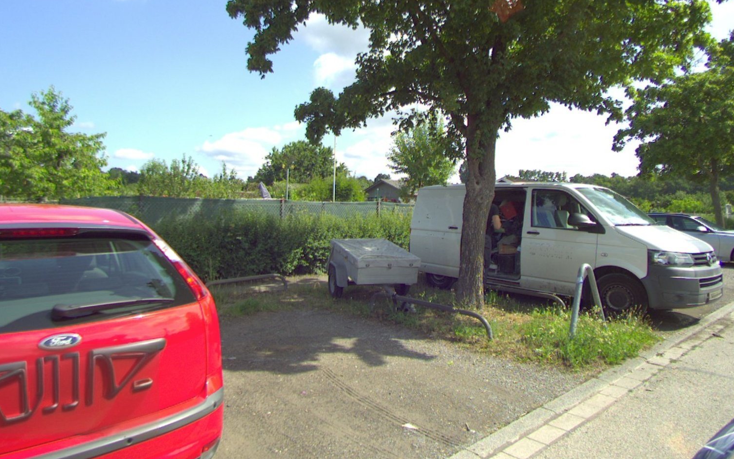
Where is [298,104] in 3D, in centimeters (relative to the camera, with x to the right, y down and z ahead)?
(-126, -219, 871)

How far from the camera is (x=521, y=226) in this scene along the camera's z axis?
833 centimetres

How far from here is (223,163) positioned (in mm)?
22404

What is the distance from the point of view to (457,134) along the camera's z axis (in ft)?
23.5

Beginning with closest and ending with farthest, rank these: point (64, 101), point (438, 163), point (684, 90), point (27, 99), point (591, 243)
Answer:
point (438, 163)
point (591, 243)
point (27, 99)
point (64, 101)
point (684, 90)

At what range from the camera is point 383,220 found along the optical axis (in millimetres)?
12368

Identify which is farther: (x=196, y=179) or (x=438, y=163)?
(x=196, y=179)

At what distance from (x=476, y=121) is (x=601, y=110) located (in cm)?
146

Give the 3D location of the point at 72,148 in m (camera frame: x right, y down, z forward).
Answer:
(-7.40, -1.96, 11.58)

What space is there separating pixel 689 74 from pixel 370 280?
48.1ft

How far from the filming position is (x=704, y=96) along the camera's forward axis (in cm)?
1575

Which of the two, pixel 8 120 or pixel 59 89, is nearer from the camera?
pixel 8 120

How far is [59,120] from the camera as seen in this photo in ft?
41.6

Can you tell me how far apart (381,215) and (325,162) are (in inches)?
1888

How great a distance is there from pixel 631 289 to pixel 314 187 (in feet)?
51.4

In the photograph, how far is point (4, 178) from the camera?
10.5 m

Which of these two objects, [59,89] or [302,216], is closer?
[302,216]

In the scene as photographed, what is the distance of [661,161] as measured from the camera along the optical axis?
18170 mm

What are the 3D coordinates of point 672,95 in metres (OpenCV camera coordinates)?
(9.84, -4.18, 16.38)

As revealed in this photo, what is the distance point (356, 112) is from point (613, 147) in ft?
43.6

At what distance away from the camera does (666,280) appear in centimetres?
643

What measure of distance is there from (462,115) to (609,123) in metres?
1.84

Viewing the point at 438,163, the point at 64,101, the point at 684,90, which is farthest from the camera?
the point at 684,90
